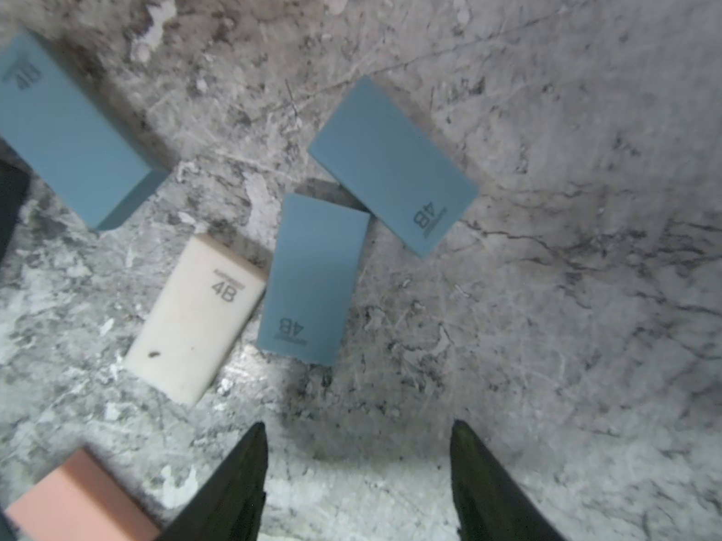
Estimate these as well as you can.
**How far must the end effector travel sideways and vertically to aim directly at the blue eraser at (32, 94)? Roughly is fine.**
0.09 m left / 0.09 m up.

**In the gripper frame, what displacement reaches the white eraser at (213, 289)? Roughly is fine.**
0.04 m left / 0.04 m up / 0.02 m forward.

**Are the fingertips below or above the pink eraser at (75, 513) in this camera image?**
Above.

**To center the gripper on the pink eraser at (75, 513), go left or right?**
Left.

